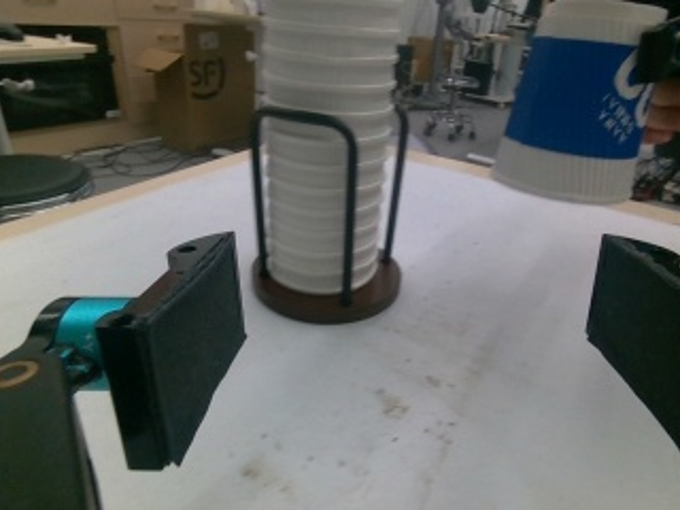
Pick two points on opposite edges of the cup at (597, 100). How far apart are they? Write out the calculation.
Physical size ~ 6.0 cm
Endpoints: (521, 85), (644, 110)
Size in pixels = sqrt((644 - 521)**2 + (110 - 85)**2) = 126 px
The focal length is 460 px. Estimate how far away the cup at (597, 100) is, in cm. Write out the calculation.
Depth = focal length * physical size / size in pixels = 460 * 6.0 / 126 = 21.9 cm
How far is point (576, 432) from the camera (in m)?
0.23
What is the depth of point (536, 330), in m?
0.31
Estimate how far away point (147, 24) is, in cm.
251.1
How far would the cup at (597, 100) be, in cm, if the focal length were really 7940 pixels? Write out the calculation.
Depth = focal length * physical size / size in pixels = 7940 * 6.0 / 126 = 378.1 cm
